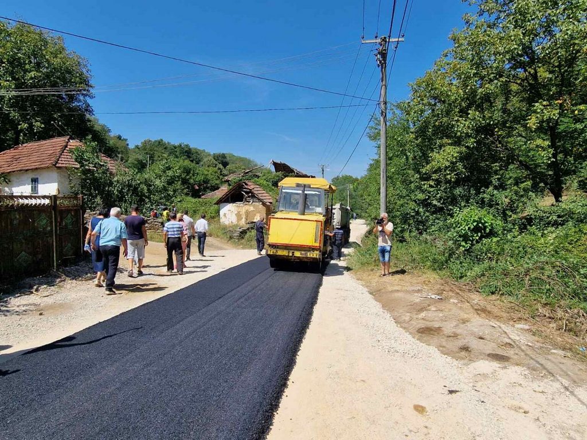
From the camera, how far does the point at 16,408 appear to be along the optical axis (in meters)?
2.79

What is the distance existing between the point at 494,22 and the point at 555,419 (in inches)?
454

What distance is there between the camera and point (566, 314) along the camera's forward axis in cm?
531

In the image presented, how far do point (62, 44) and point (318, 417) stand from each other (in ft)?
110

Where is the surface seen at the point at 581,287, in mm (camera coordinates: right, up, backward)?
(4695, -1098, -5625)

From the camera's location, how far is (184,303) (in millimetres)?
6234

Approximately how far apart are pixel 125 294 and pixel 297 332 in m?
4.07

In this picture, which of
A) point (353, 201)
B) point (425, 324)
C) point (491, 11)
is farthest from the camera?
point (353, 201)

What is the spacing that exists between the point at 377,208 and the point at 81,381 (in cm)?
1625

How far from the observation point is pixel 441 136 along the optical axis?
12.4 metres

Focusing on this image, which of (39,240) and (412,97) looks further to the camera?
(412,97)

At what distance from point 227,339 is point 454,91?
10335mm

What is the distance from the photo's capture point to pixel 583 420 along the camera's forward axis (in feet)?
9.88

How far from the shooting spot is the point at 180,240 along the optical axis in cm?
927

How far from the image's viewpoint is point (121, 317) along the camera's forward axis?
5.31 metres

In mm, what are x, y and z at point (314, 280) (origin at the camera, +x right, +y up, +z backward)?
(586, -1650, -9414)

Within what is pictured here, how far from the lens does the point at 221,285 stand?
26.2 ft

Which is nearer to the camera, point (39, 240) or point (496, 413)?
point (496, 413)

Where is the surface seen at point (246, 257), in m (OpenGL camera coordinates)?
(-2.04, -1.62, -14.91)

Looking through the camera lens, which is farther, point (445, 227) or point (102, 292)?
point (445, 227)

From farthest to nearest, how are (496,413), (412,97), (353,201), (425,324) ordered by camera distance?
(353,201) > (412,97) > (425,324) > (496,413)

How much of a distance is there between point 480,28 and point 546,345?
9.86m

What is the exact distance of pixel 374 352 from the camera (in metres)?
4.68
